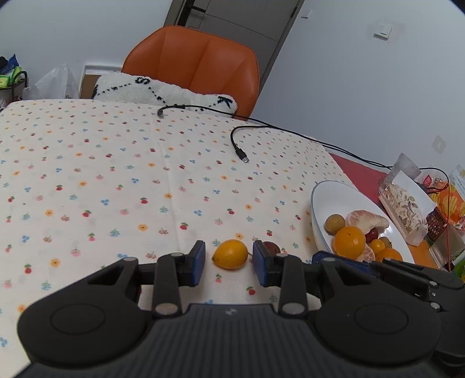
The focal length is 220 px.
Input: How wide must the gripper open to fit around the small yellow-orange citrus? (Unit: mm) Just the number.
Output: 26
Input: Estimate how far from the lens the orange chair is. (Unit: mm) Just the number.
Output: 678
